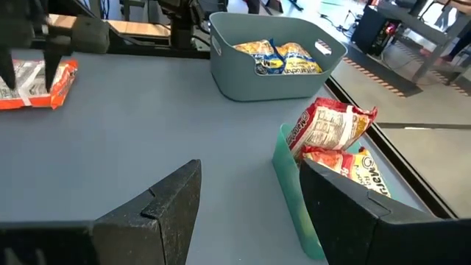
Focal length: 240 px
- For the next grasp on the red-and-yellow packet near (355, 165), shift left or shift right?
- right
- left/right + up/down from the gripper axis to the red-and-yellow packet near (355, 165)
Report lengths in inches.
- 5.9 inches right, 3.9 inches down
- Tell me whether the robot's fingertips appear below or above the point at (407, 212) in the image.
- above
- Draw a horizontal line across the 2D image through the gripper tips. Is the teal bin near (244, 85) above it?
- yes
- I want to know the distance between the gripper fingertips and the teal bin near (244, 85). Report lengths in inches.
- about 14.9 inches
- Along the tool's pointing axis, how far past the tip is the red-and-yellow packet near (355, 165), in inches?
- about 7.5 inches
